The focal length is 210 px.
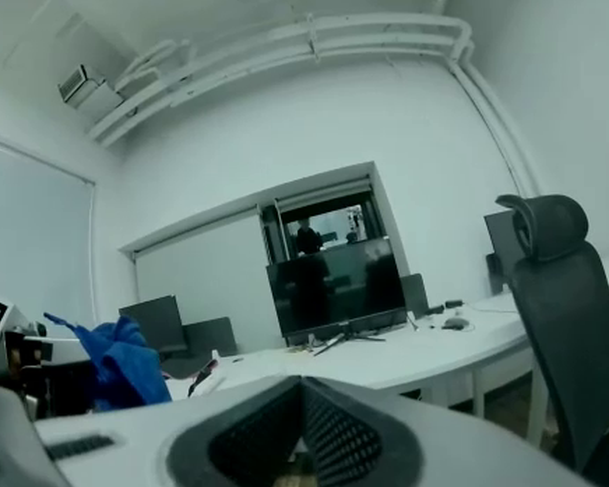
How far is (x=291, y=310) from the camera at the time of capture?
0.97m

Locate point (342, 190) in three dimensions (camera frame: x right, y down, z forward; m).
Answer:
(0.275, -0.387, 1.516)

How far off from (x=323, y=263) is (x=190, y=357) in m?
1.07

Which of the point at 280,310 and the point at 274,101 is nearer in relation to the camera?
the point at 280,310

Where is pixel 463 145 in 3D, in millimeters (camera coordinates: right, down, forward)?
(1143, -752, 1296)

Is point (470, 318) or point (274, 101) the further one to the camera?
point (274, 101)

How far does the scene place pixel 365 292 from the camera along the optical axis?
0.94 meters

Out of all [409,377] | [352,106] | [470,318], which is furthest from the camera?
[352,106]

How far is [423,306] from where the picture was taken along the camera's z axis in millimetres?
1015

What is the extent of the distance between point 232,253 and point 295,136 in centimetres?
95.6

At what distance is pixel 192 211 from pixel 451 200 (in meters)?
1.78

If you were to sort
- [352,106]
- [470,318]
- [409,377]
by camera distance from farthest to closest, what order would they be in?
[352,106], [470,318], [409,377]

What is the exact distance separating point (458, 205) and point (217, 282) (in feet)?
5.72

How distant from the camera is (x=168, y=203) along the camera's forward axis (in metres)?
1.51

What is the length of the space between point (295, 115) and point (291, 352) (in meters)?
1.63

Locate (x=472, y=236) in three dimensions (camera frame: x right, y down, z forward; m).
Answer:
(1.075, -0.076, 1.152)

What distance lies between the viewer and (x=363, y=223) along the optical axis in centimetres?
155.3

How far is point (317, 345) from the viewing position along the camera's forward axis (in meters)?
1.00

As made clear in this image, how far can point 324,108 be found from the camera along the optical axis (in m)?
1.50

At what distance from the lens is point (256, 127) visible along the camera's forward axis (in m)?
1.54

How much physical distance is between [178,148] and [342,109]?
138.1cm

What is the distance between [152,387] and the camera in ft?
0.56

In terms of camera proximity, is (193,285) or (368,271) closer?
(368,271)
